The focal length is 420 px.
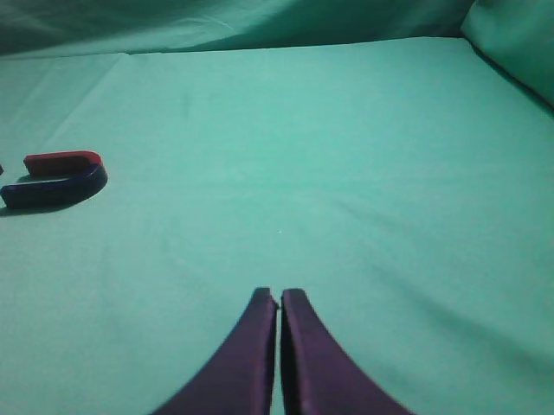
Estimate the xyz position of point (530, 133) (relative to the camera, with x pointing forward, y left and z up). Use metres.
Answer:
(0.421, -0.247, 0.057)

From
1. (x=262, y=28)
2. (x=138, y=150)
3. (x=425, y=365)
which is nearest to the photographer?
(x=425, y=365)

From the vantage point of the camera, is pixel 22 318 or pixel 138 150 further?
pixel 138 150

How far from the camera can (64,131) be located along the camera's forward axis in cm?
48.5

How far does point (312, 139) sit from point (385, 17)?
1.026ft

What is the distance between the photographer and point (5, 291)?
29.5cm

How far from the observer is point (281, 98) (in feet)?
1.710

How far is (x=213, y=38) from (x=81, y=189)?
383 millimetres

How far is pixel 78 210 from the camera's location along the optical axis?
367mm

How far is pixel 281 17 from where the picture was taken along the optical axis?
649 millimetres

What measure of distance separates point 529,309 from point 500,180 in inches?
5.34

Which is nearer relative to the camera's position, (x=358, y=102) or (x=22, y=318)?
(x=22, y=318)

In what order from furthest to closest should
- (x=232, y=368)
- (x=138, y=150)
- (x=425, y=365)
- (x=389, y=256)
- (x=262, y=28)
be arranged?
(x=262, y=28), (x=138, y=150), (x=389, y=256), (x=425, y=365), (x=232, y=368)

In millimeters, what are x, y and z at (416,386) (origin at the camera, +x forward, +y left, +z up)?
(231, -74, -105)

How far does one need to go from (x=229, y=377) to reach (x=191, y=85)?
53.5 centimetres

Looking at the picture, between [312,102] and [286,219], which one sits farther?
[312,102]

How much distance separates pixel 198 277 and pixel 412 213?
6.83 inches

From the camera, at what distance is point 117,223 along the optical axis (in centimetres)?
35.0

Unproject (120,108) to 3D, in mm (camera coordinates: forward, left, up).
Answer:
(524, 194, 103)

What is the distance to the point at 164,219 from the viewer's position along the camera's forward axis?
35.2 cm

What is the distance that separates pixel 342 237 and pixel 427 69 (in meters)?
0.333

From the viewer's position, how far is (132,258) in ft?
1.041

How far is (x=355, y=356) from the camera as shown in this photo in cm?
24.5
